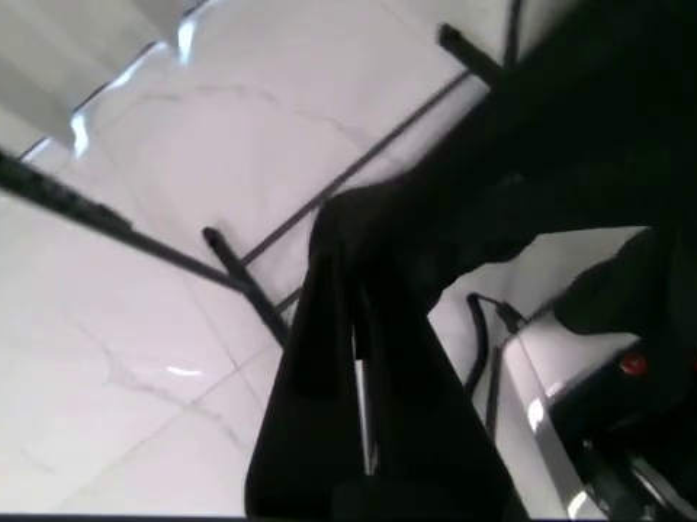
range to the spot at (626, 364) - 673 mm.
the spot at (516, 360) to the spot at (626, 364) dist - 139 mm.
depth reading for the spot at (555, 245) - 971 mm.
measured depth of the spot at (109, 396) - 1054 mm.
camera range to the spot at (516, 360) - 705 mm.
